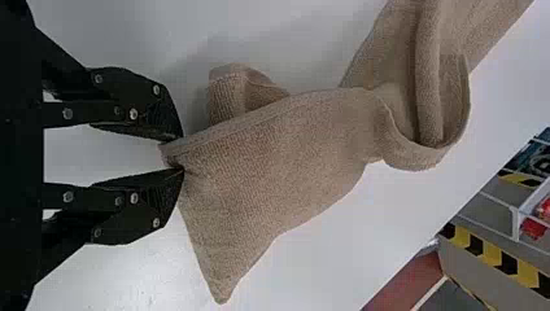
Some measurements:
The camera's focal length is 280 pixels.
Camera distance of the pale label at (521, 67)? Pale label not found.
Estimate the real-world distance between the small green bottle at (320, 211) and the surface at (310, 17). Not in frame.
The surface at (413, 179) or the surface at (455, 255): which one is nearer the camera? The surface at (413, 179).
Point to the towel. (279, 156)
